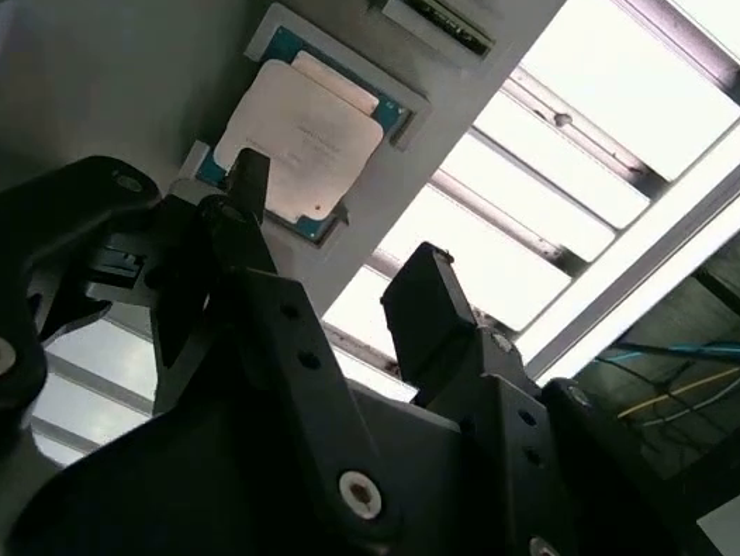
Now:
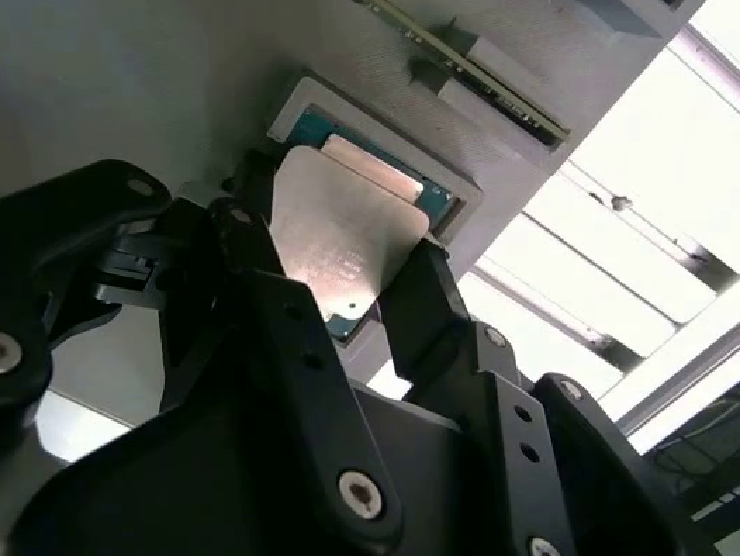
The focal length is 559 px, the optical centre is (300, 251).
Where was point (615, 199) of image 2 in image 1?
[557, 115]
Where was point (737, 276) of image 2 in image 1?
[669, 184]
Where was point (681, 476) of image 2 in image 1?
[686, 447]
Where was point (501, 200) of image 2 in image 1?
[448, 112]
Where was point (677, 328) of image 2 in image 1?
[617, 234]
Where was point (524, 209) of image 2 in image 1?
[473, 123]
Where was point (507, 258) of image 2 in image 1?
[460, 170]
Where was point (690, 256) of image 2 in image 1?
[628, 169]
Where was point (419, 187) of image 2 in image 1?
[375, 101]
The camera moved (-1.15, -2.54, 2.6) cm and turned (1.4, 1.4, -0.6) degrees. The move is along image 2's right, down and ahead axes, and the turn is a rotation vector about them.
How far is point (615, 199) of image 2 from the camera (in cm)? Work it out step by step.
Match in image 1: (557, 115)
Lens distortion: small
With the camera's turn undone = (557, 115) rotated by (-1.4, -1.4, 0.6) degrees = (541, 133)
Shift in x = 541 - 615 = -74 px
Pixels from centre = 541 - 300 = 241 px
Depth = (focal length * move right - pixels from centre * move ahead) / shift = (559 * (-1.15) - 241 * 2.6) / (-74) = (-642.85 - 626.6) / (-74) = -1269.45 / (-74) = 17.2 cm
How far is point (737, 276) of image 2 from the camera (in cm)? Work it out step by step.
Match in image 1: (669, 184)
Lens distortion: small
With the camera's turn undone = (669, 184) rotated by (-1.4, -1.4, 0.6) degrees = (649, 202)
Shift in x = 649 - 737 = -88 px
Pixels from centre = 649 - 300 = 349 px
Depth = (focal length * move right - pixels from centre * move ahead) / shift = (559 * (-1.15) - 349 * 2.6) / (-88) = (-642.85 - 907.4) / (-88) = -1550.25 / (-88) = 17.6 cm
